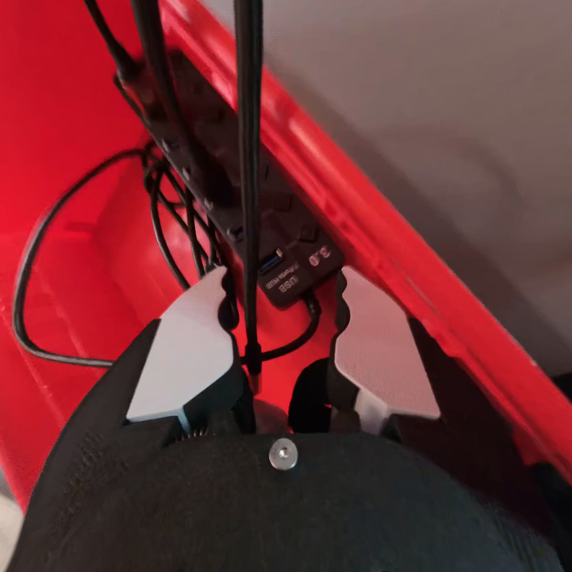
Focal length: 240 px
* **distance between the surface at <408, 69> and the surface at <115, 90>:** 178 mm
* **the surface at <460, 330>/the surface at <137, 489> closer to camera:** the surface at <137, 489>
* **the surface at <34, 69> distance from lens:** 133 mm
* **estimated depth of the surface at <520, 135>:** 108 mm
* **the surface at <408, 69> range from camera:** 122 mm
* **distance from camera to the surface at <115, 90>:** 160 mm
* **the surface at <326, 84> z-depth:** 138 mm
* **the surface at <34, 69> → the surface at <520, 135> length:** 249 mm
